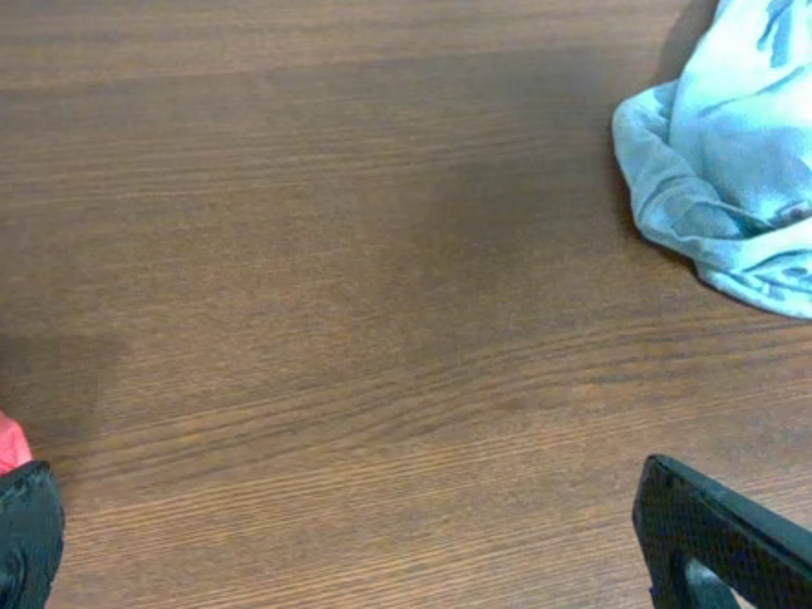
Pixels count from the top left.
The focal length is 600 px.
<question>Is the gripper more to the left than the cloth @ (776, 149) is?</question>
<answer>Yes</answer>
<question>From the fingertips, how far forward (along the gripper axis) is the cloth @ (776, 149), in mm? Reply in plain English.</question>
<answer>The approach-axis offset between the TCP and the cloth @ (776, 149) is 298 millimeters.</answer>
